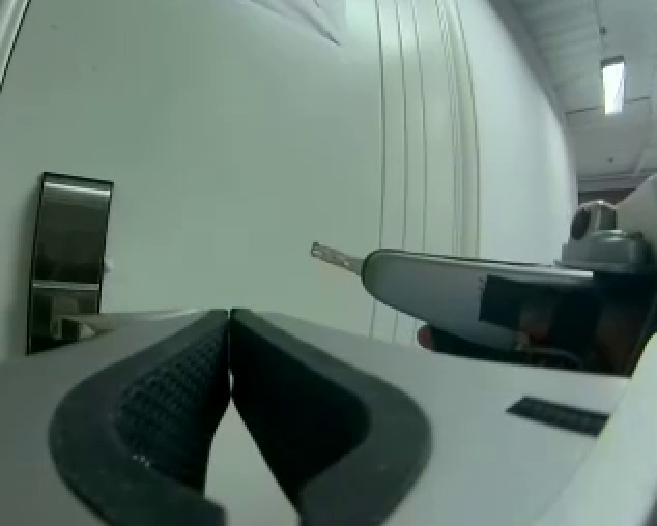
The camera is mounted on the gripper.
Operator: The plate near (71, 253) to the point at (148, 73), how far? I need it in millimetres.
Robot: Around 207 mm.
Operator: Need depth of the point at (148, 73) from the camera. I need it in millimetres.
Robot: Around 247 mm.
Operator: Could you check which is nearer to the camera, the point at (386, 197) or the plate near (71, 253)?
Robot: The plate near (71, 253) is closest.
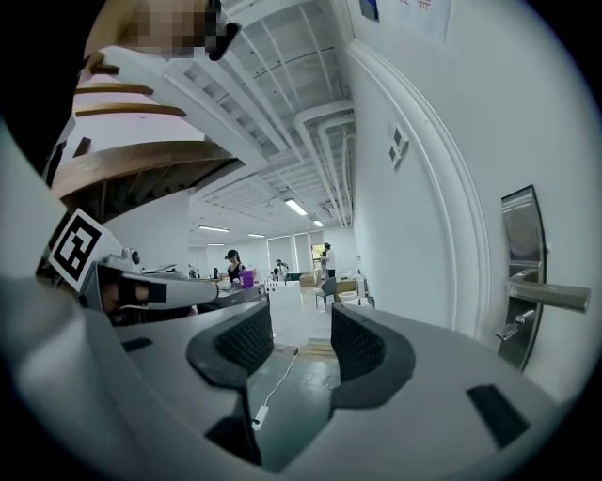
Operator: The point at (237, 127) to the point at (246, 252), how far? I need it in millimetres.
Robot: Around 3740 mm.
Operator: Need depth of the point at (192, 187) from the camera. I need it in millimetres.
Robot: Around 2112 mm.
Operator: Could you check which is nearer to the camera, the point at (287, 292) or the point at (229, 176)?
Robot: The point at (229, 176) is closest.
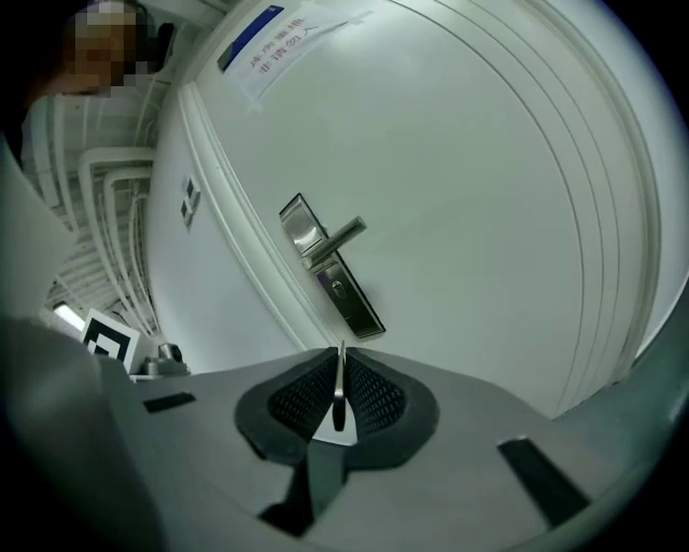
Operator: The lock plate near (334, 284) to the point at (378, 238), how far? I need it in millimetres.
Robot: Around 124 mm.
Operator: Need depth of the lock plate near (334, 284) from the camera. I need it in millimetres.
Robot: Around 323 mm.
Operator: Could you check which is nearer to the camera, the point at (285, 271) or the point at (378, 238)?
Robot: The point at (378, 238) is closest.
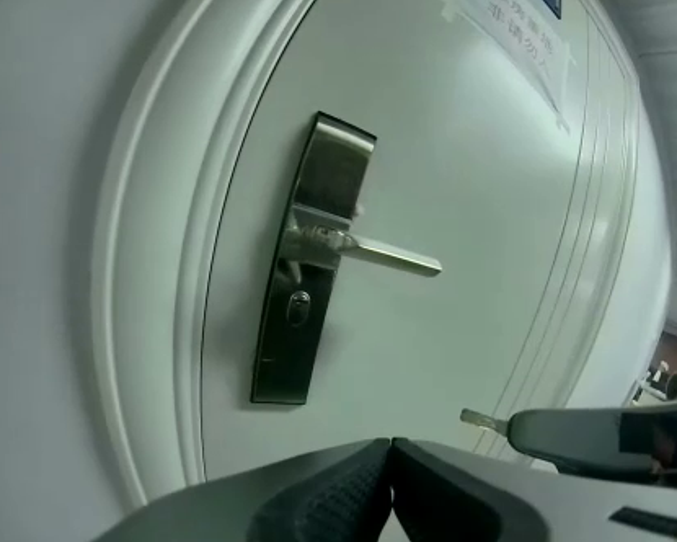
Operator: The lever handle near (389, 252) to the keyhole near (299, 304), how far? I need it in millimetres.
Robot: Around 110 mm.
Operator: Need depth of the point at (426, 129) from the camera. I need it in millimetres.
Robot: Around 287 mm.
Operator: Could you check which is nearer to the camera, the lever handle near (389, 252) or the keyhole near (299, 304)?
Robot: The lever handle is closest.
